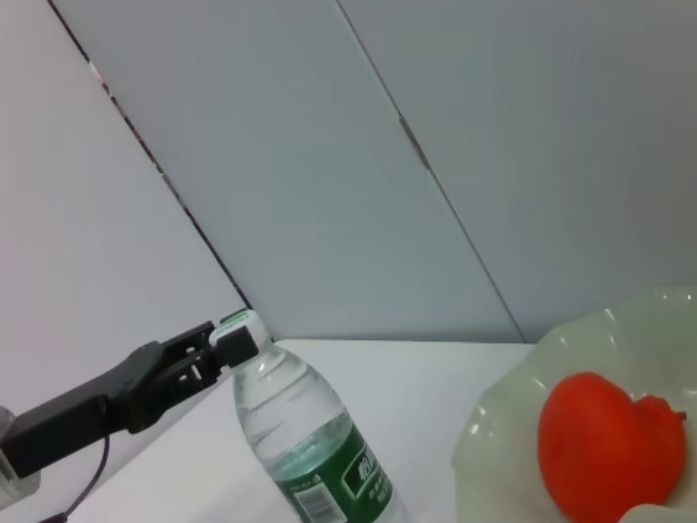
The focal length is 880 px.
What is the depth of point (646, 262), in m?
0.619
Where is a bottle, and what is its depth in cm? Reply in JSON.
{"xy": [309, 443], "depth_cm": 53.4}
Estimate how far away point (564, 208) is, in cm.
63.7
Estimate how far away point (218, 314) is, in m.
0.992
